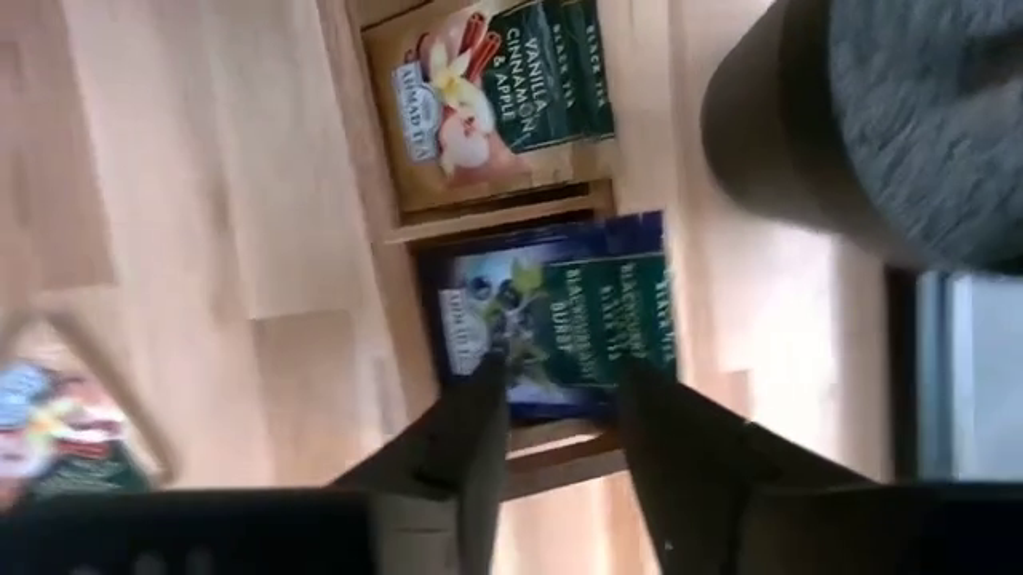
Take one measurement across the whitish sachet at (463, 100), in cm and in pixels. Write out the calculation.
Physical size ≈ 7.4 cm
Edge pixels: (381, 113), (605, 79)
Size in the image = sqrt((605 - 381)^2 + (113 - 79)^2) = 227 px
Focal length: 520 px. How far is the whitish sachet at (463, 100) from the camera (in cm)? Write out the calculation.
Distance from the camera = focal length * physical size / size in the image = 520 * 7.4 / 227 = 17.0 cm
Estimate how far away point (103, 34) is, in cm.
18.1
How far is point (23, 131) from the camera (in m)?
0.18
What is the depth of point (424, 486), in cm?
5.7
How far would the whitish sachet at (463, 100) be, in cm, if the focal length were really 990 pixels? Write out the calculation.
Distance from the camera = focal length * physical size / size in the image = 990 * 7.4 / 227 = 32.3 cm
